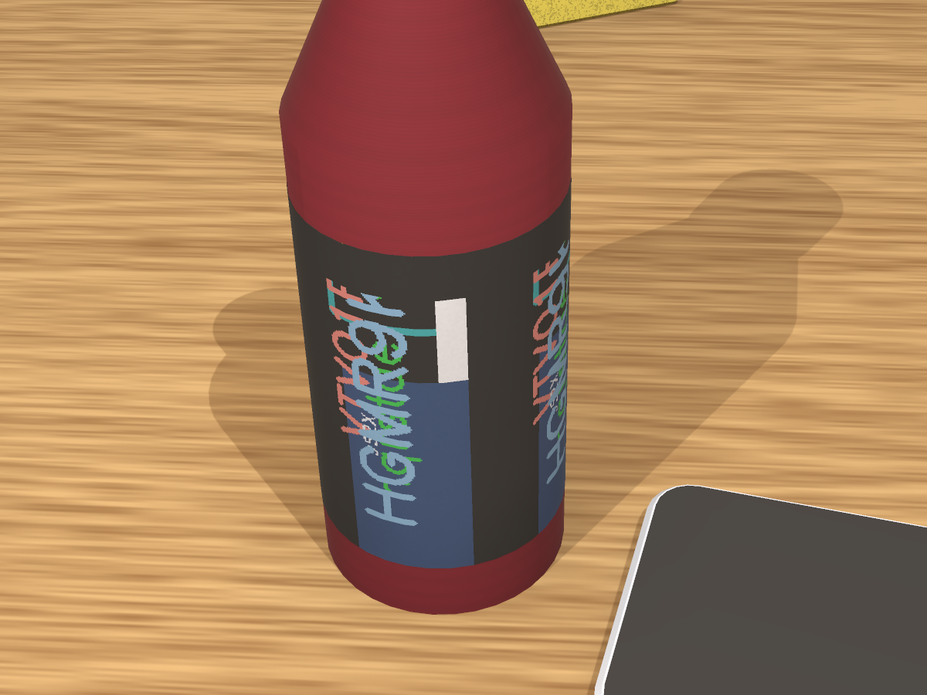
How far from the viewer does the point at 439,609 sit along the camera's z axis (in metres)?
0.350

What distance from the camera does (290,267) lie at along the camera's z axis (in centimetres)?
45.7

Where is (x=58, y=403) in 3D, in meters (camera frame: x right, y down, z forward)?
(-0.106, 0.015, 0.412)

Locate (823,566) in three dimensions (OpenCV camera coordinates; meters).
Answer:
(0.080, 0.049, 0.348)

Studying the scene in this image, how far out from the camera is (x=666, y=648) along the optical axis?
331 mm

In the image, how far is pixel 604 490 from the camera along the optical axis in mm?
381

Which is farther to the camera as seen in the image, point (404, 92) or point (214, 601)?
point (214, 601)

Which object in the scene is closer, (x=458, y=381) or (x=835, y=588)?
(x=458, y=381)

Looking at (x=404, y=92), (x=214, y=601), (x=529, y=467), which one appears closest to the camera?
(x=404, y=92)

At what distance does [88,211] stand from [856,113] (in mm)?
249

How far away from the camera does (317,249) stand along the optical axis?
300mm

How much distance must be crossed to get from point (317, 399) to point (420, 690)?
2.59 inches

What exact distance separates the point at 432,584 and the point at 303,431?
7.2 cm

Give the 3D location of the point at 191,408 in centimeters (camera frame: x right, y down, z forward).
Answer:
(-7.1, 1.6, 40.8)

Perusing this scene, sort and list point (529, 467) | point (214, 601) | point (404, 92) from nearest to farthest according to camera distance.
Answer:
point (404, 92), point (529, 467), point (214, 601)

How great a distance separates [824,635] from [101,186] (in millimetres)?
273

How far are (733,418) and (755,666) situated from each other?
0.289 feet

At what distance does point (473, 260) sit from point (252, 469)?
0.397 feet

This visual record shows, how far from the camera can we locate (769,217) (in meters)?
0.470

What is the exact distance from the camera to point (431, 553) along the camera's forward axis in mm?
339

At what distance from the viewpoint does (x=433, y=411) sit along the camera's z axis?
31.3 centimetres

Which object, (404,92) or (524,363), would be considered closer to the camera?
(404,92)

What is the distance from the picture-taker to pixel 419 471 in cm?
32.4
